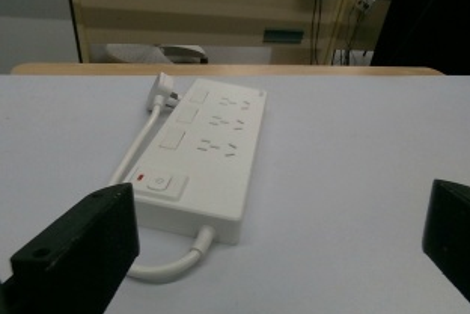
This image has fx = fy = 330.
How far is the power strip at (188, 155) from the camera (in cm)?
26.2
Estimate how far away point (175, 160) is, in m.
0.253
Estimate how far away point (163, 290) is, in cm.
19.3
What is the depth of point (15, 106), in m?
0.321
